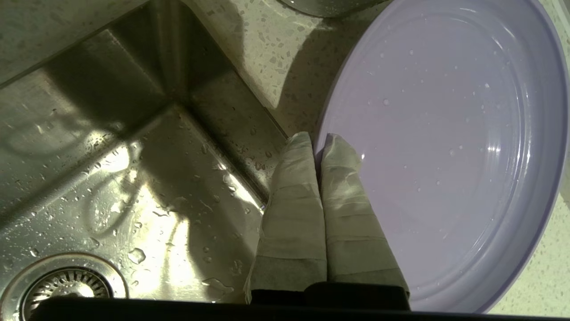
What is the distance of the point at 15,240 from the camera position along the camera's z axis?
0.998 feet

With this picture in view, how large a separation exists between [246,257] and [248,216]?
5.3 cm

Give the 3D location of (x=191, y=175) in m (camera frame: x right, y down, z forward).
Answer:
(-0.117, 0.017, 0.353)

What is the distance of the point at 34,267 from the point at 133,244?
101 mm

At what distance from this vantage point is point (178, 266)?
35.0 centimetres

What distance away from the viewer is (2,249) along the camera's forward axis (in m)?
0.30

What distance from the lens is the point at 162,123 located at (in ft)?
1.12

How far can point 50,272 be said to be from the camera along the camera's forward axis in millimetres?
317

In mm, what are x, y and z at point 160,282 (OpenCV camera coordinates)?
(-153, 147, 345)

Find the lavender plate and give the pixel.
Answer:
[445,134]

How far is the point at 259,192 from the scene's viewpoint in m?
0.37

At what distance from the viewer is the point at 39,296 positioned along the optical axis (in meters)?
0.32

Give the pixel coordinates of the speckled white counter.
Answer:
[276,53]

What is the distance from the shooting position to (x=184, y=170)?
35.0 cm

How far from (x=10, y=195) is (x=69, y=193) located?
0.05 metres

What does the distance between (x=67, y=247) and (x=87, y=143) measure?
11.9 cm
